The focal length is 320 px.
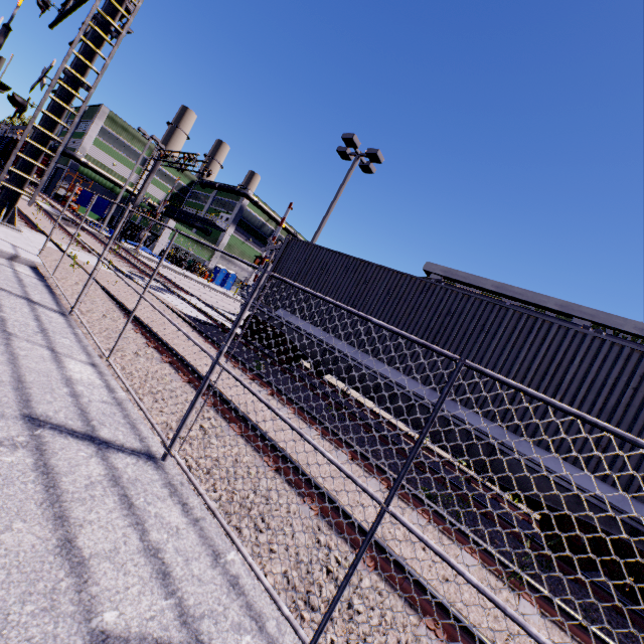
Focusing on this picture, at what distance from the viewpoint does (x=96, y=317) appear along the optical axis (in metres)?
6.04

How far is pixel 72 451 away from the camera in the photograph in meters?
2.79

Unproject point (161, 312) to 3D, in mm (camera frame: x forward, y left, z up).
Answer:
(4082, 2035, 121)

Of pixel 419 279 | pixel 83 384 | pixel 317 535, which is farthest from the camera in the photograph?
pixel 419 279

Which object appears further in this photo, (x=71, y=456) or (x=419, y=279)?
(x=419, y=279)

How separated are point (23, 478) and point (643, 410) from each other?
816 cm

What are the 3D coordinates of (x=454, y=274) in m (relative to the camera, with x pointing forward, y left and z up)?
(25.11, -10.32, 3.73)

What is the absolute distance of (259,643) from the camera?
6.72 ft

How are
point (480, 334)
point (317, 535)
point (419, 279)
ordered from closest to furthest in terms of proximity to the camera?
point (317, 535)
point (480, 334)
point (419, 279)

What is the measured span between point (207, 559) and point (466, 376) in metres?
6.14

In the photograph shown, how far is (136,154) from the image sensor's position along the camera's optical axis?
50406 millimetres

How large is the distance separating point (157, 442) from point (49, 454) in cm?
102

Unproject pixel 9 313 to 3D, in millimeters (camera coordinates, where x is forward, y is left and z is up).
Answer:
(4695, 4556, 125)

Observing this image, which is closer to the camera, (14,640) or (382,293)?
(14,640)

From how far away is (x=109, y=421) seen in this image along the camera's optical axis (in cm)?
346

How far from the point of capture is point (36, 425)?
2871 millimetres

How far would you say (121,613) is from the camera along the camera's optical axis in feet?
5.99

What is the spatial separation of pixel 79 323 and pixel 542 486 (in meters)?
8.60

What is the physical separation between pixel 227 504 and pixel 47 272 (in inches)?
294

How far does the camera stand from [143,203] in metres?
53.5

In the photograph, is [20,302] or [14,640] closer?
[14,640]

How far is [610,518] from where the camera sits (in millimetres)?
5191

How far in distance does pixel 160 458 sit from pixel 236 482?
818mm
